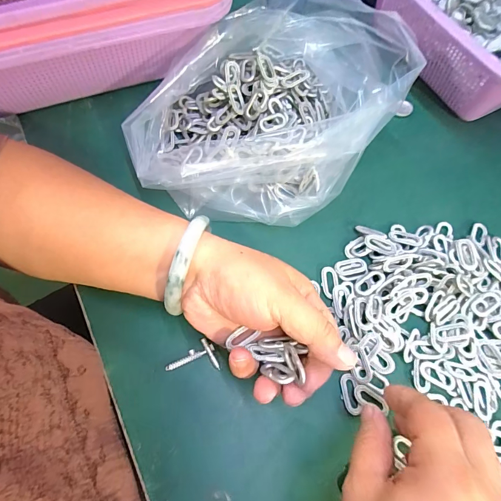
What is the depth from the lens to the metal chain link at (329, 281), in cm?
28.2
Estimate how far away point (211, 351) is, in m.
0.254
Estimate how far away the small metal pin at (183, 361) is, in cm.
25.2
